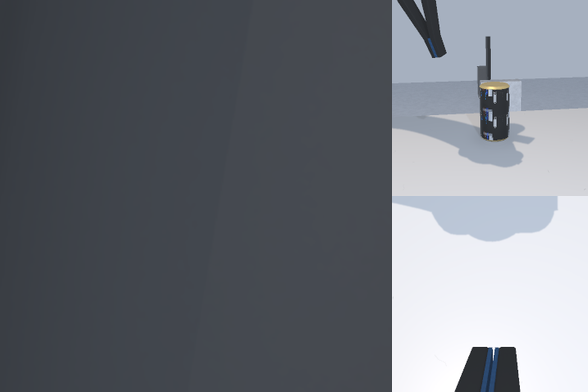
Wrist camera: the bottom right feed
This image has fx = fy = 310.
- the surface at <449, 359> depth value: 0.326 metres.
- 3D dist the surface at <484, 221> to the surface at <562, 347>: 0.154 metres.
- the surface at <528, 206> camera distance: 0.322 metres.
